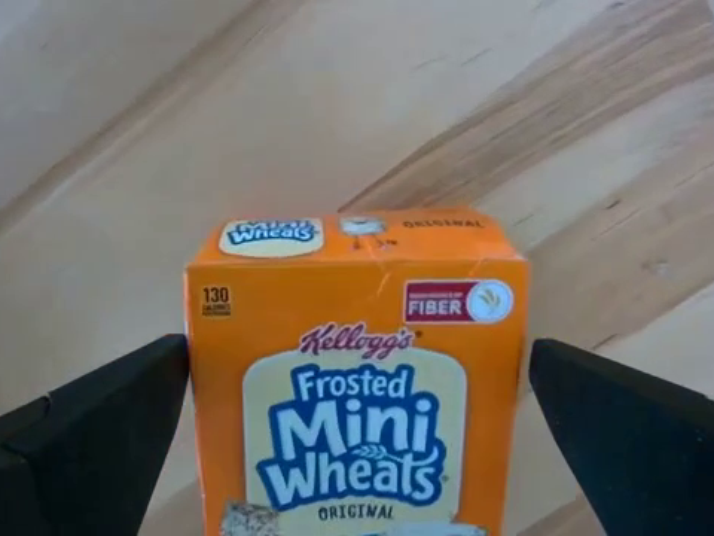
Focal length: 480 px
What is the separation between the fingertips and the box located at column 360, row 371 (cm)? 1.0
